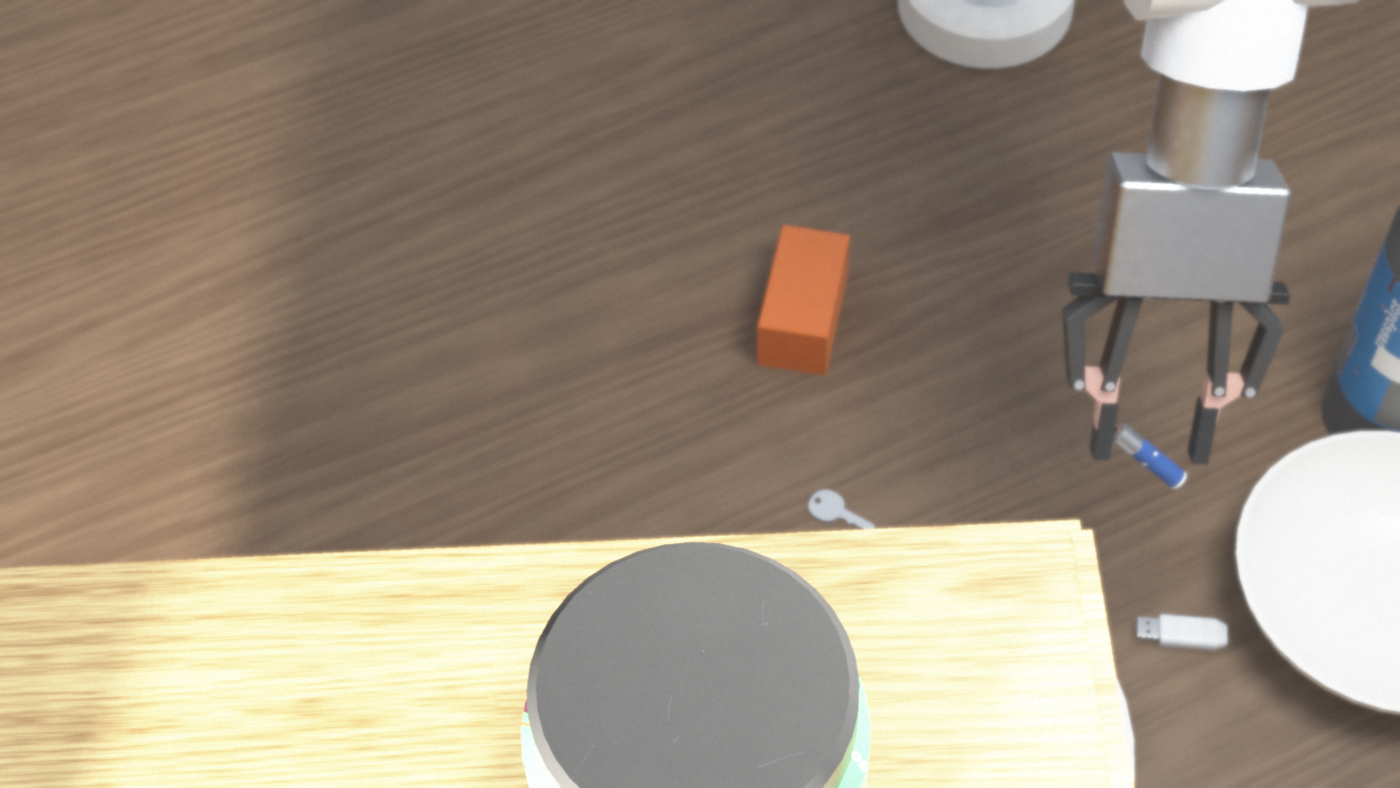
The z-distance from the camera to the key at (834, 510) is 117 centimetres.
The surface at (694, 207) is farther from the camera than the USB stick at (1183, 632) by 18 centimetres.
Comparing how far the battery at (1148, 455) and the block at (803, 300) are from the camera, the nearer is the battery.
